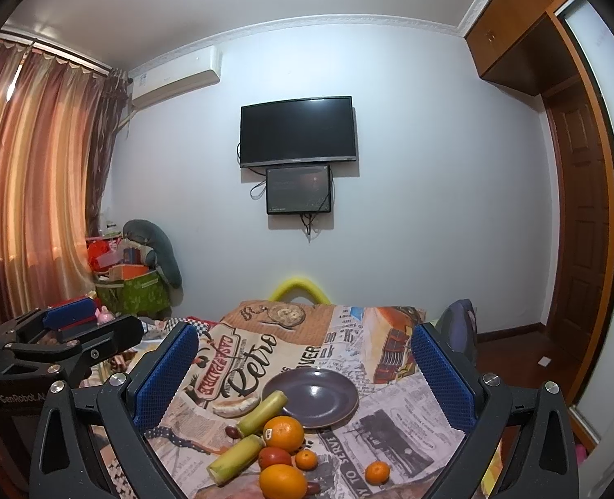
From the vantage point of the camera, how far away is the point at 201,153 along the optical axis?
1.605 metres

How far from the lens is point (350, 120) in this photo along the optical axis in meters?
1.398

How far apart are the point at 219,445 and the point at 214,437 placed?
0.078 ft

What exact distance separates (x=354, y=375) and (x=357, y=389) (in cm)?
4.9

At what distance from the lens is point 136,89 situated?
146.7 centimetres

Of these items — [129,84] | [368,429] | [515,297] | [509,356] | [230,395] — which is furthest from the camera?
[129,84]

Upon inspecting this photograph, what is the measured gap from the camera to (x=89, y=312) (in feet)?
0.528

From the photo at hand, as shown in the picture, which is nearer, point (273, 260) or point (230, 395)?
point (230, 395)

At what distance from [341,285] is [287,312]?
0.801 m

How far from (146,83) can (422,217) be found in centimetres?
237.5

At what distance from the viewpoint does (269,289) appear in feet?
5.450

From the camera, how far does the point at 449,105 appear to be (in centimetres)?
134.5

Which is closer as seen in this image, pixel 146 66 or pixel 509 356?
pixel 509 356

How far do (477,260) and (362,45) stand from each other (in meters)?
1.726

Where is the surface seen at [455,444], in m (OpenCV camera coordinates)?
(0.256, 0.330, 0.278)

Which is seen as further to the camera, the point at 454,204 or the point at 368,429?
the point at 454,204

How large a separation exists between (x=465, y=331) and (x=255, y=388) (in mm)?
1349

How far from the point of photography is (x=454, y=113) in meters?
1.349

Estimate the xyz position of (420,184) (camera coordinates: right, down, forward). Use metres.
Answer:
(0.721, -0.417, 1.454)

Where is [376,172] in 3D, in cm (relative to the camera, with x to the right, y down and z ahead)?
(43.0, -47.5, 148.3)

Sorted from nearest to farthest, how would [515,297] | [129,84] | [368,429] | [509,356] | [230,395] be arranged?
[368,429], [230,395], [509,356], [515,297], [129,84]

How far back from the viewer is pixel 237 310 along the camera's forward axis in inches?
32.67

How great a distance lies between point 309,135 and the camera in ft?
4.712
